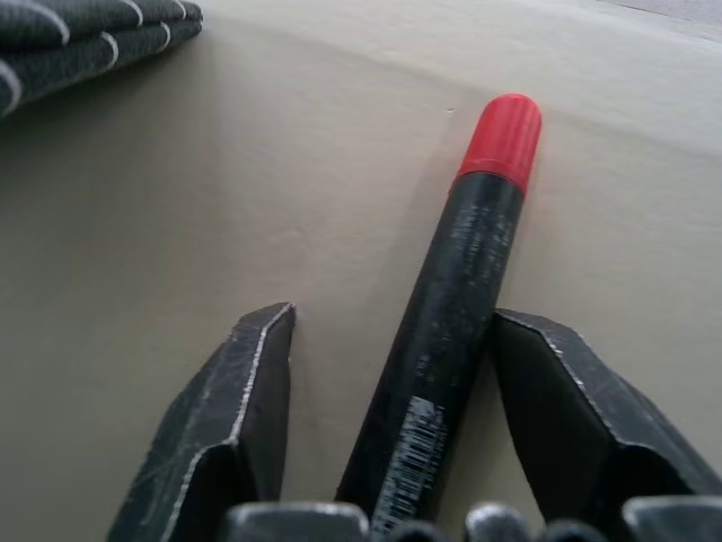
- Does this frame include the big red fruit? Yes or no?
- No.
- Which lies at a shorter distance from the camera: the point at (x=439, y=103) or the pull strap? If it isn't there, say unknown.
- unknown
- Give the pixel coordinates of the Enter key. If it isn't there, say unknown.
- unknown
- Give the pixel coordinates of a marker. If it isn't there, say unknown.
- (x=451, y=328)
